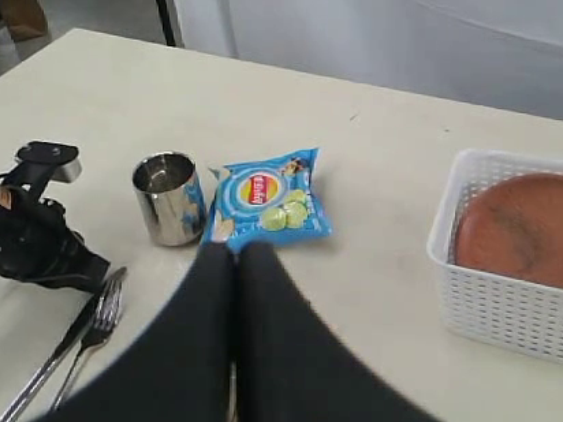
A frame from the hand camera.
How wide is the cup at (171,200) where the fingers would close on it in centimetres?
Best guess: 6.5 cm.

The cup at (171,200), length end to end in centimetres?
Around 10.0 cm, longest side.

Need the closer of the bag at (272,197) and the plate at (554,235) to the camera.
The plate.

